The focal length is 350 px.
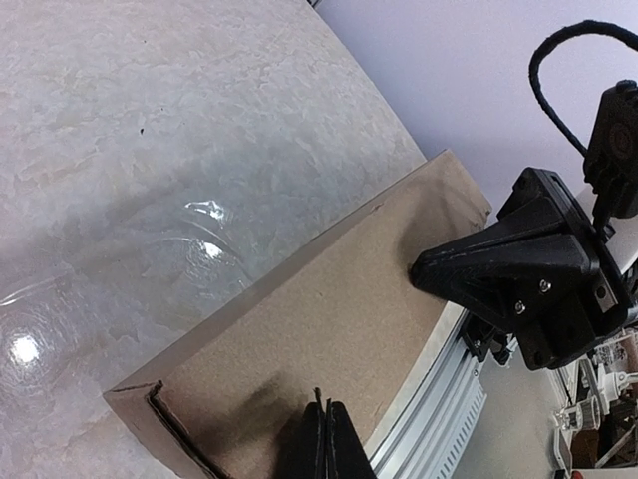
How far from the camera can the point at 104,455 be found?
17.7cm

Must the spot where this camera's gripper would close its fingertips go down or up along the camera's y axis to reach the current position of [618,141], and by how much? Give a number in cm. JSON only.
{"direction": "up", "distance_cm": 8.8}

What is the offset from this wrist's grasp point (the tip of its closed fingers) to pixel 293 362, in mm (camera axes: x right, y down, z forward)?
(-9, -13, 10)

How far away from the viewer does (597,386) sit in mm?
934

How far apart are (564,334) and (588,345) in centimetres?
1.5

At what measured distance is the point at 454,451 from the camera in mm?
380

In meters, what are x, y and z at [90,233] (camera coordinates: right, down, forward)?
(-0.180, -0.006, 0.236)

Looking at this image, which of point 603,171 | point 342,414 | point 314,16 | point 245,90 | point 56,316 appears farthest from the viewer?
point 314,16

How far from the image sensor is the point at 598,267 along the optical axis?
0.129 meters

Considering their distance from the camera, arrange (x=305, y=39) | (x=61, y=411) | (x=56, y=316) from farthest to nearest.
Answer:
1. (x=305, y=39)
2. (x=56, y=316)
3. (x=61, y=411)

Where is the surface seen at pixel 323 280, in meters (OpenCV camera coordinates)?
(0.001, 0.014, 0.123)

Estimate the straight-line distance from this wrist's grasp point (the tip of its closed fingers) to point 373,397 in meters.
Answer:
0.027

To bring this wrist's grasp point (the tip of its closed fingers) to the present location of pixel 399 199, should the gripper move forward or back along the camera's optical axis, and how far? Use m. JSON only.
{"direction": "forward", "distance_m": 0.077}

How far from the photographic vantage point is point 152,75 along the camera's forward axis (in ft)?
1.085

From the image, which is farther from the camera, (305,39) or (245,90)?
(305,39)

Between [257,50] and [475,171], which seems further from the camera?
[475,171]

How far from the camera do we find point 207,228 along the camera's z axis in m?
0.308

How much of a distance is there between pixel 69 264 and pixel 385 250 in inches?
8.87

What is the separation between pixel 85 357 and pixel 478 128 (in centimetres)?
72.6

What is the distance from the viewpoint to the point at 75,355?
19.5 cm

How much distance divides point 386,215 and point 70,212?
0.239m

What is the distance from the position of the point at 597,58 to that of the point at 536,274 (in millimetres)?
617

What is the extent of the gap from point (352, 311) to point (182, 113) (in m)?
0.310

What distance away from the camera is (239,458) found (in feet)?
0.271

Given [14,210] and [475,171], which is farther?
[475,171]

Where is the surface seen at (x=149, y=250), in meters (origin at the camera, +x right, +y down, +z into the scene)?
(-0.139, 0.009, 0.264)

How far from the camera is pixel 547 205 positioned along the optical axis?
147 mm
